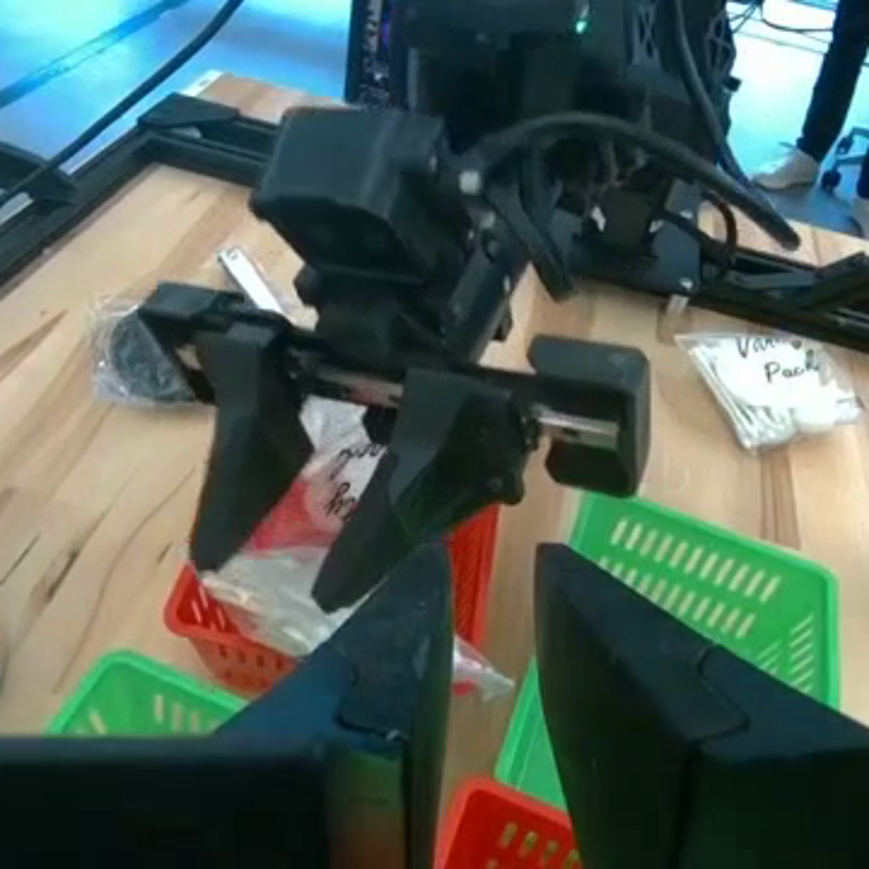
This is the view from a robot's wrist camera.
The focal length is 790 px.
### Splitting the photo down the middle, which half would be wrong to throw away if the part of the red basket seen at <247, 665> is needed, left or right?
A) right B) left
B

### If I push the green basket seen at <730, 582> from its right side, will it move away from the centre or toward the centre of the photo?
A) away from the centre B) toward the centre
B

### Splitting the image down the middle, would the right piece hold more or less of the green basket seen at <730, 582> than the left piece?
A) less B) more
B

